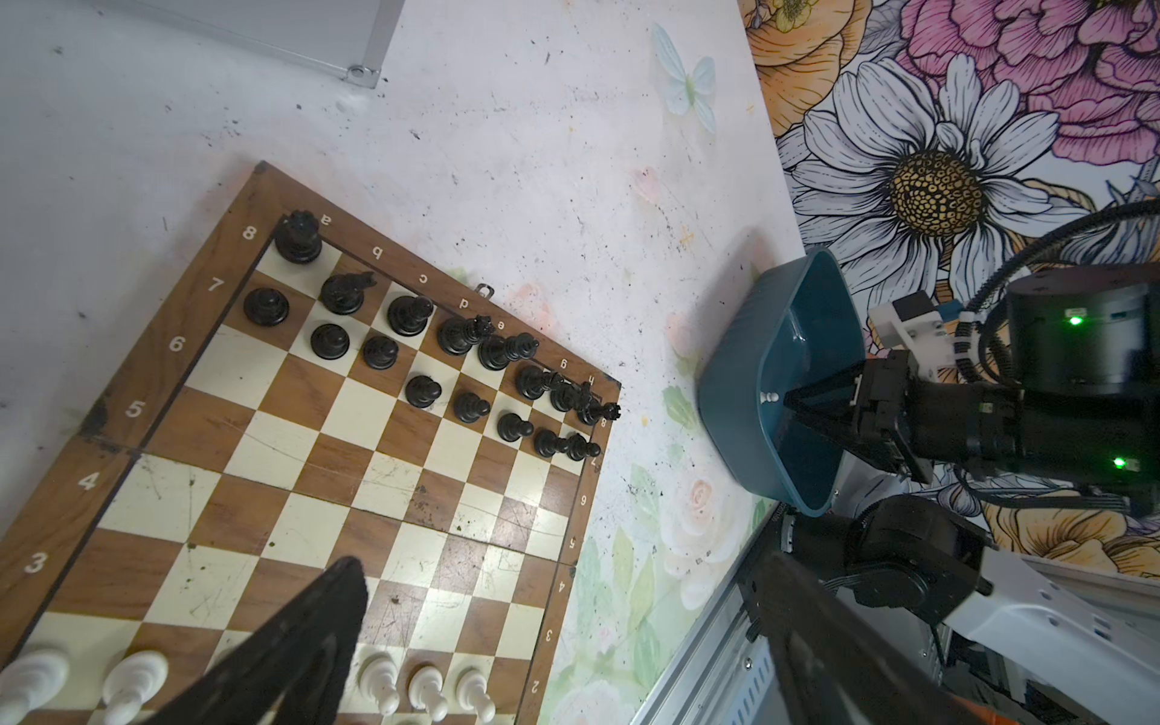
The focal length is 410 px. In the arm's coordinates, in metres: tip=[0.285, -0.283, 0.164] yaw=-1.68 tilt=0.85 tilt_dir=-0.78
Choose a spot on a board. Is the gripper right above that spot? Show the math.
Board: at (251, 459)
Spot straight below the gripper: (402, 497)
Error right in the picture: about -0.063 m
Error up in the picture: about 0.020 m
Picture right, in the arm's axes = (cos(yaw), sin(yaw)) = (cos(-1.68), sin(-1.68)) = (-0.109, -0.994)
Picture up, in the arm's axes = (-sin(yaw), cos(yaw)) = (0.994, -0.109)
Move = error right * picture right + error up * picture up = -0.063 * (-0.109, -0.994) + 0.020 * (0.994, -0.109) = (0.027, 0.060) m
Target = tip + move = (0.285, -0.283) + (0.027, 0.060) = (0.312, -0.223) m
Length of the move = sqrt(0.027^2 + 0.060^2) = 0.066 m
Lined up (within 0.02 m)? 0.066 >= 0.02, so no
